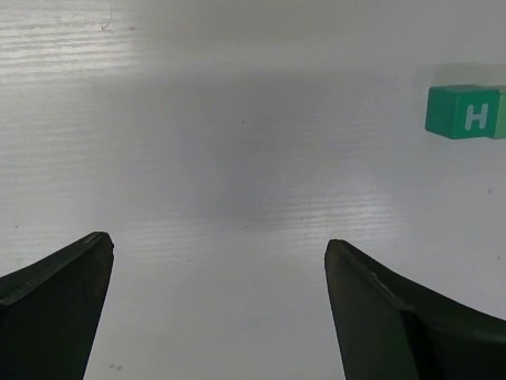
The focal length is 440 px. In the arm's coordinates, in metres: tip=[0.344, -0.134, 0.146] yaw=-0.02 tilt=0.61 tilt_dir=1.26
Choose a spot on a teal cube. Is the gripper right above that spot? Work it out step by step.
Teal cube: pixel (461, 112)
Spot straight below the gripper: (184, 160)
Error right in the picture ≈ 0.167 m
Error up in the picture ≈ 0.031 m
Picture right, in the arm's axes = (cos(yaw), sin(yaw)) = (cos(-0.02), sin(-0.02)) = (1.000, -0.020)
Picture up, in the arm's axes = (-sin(yaw), cos(yaw)) = (0.020, 1.000)
Move = error right · picture right + error up · picture up = 0.167 · (1.000, -0.020) + 0.031 · (0.020, 1.000) = (0.168, 0.028) m
Goal = tip + move = (0.344, -0.134) + (0.168, 0.028) = (0.512, -0.106) m
Distance to move = √(0.168² + 0.028²) = 0.170 m
Lined up (within 0.02 m)? 0.170 ≥ 0.02, so no
